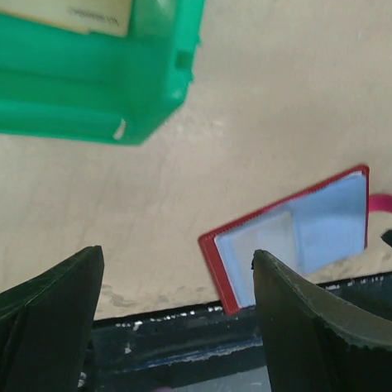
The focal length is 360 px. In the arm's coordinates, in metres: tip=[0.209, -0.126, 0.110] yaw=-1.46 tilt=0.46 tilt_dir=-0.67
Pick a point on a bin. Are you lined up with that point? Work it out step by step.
Bin: pixel (30, 87)
Spot straight below the gripper: (130, 157)
Offset right in the picture ~ -0.049 m
Offset up in the picture ~ 0.055 m
Picture right, in the arm's axes = (cos(yaw), sin(yaw)) = (cos(-1.46), sin(-1.46)) = (0.111, -0.994)
Picture up, in the arm's axes = (-sin(yaw), cos(yaw)) = (0.994, 0.111)
Move = offset right * picture right + offset up * picture up = -0.049 * (0.111, -0.994) + 0.055 * (0.994, 0.111) = (0.049, 0.055) m
Target = tip + move = (0.209, -0.126) + (0.049, 0.055) = (0.258, -0.071) m
Distance to move = sqrt(0.049**2 + 0.055**2) = 0.074 m
Lined up (within 0.02 m)? 0.074 >= 0.02, so no
